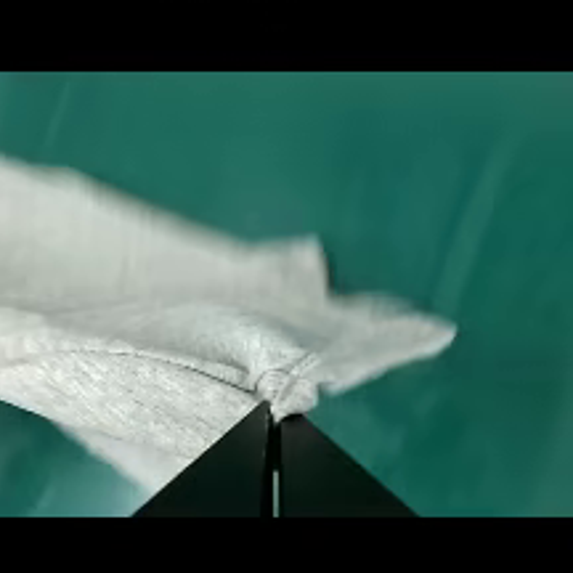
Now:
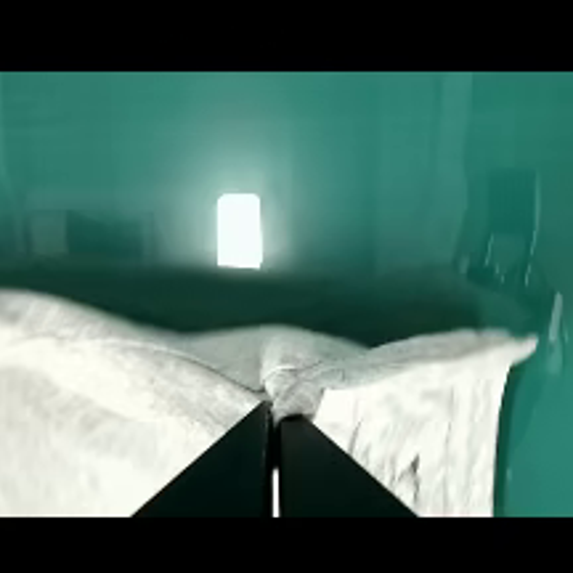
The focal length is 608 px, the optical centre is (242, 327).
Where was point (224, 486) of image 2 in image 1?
on the gripper
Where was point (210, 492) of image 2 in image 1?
on the gripper
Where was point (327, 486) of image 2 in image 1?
on the gripper
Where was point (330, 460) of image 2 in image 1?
on the gripper
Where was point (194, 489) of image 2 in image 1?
on the gripper
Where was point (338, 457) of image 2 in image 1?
on the gripper
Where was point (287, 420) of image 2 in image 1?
on the gripper
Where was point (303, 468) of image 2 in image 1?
on the gripper
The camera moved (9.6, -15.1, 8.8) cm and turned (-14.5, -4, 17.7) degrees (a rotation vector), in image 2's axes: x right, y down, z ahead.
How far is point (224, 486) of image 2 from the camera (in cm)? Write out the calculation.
In image 1: it moves with the camera, so can't triangulate
Depth by eye ≈ 11.4 cm
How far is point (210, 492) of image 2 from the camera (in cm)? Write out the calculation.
In image 1: it moves with the camera, so can't triangulate
Depth by eye ≈ 11.2 cm
